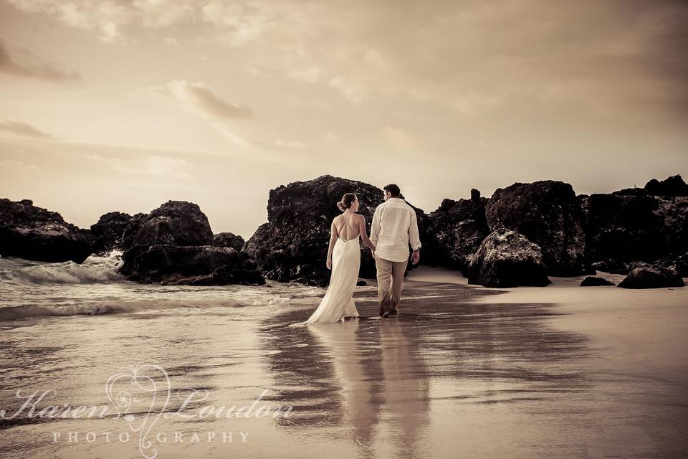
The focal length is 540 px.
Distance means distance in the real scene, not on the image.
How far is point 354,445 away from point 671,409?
1511mm

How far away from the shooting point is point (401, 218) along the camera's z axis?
9.05 m

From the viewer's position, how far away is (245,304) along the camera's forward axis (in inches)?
448

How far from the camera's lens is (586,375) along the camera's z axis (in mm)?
3352

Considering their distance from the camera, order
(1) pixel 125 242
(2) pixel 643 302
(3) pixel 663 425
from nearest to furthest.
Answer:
(3) pixel 663 425 → (2) pixel 643 302 → (1) pixel 125 242

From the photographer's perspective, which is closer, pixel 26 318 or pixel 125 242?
pixel 26 318

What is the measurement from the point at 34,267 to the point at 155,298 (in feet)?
24.5

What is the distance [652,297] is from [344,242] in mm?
4809

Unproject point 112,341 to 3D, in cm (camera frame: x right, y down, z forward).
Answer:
(-254, 123, 590)

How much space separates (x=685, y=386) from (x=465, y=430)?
4.57ft

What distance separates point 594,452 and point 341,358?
263 cm

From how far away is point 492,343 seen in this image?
4.95 m

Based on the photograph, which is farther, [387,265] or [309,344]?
[387,265]

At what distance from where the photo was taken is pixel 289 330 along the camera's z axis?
686 centimetres

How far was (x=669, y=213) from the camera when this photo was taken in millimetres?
18656

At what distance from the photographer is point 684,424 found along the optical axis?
90.0 inches

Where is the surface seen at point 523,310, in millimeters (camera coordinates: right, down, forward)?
(2687, 1207, 8031)

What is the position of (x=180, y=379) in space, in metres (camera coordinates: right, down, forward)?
(-1.14, 1.05, 3.74)

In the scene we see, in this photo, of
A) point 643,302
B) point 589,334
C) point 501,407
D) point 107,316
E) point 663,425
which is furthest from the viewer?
point 107,316

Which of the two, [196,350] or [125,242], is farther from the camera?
[125,242]

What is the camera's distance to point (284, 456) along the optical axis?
2176 mm

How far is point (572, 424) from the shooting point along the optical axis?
2385mm

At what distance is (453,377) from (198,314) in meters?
6.53
